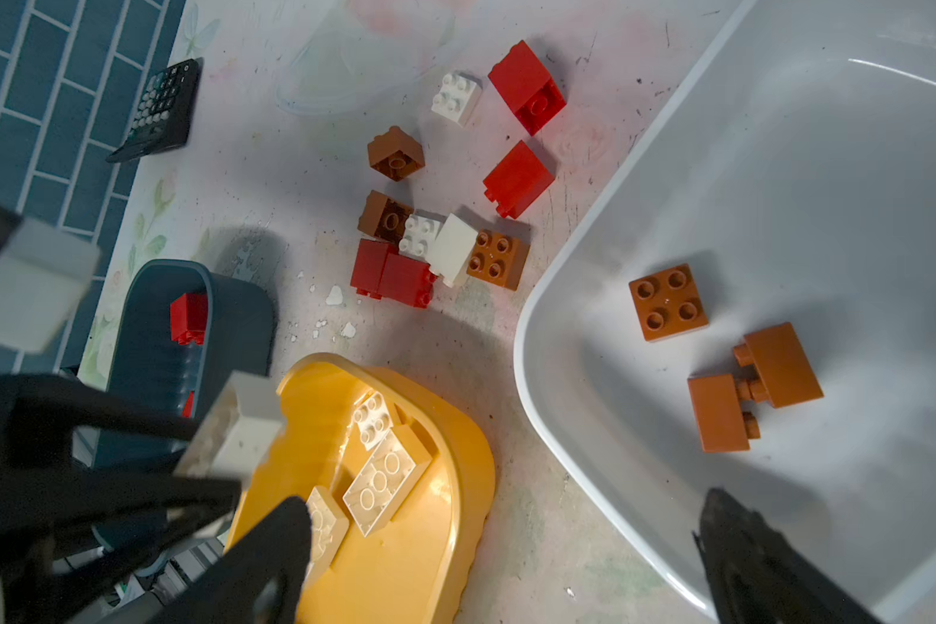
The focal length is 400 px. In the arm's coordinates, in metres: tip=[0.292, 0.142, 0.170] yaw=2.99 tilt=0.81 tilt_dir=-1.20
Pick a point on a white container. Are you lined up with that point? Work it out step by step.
White container: pixel (842, 160)
Where the gripper would land if it went straight down: (619, 432)
Gap right in the picture ~ 0.119 m
Gap up in the picture ~ 0.129 m
Picture right, in the arm's axes = (cos(yaw), sin(yaw)) = (cos(2.99), sin(2.99)) = (-0.989, 0.151)
Picture up, in the arm's axes = (-sin(yaw), cos(yaw)) = (-0.151, -0.989)
Move = gap right * picture right + gap up * picture up = 0.119 * (-0.989, 0.151) + 0.129 * (-0.151, -0.989) = (-0.137, -0.110) m
New position = tip + move = (0.292, 0.142) + (-0.137, -0.110) = (0.155, 0.032) m
Length of the move = sqrt((-0.137)**2 + (-0.110)**2) = 0.176 m
Lined up (within 0.02 m)? 0.176 >= 0.02, so no
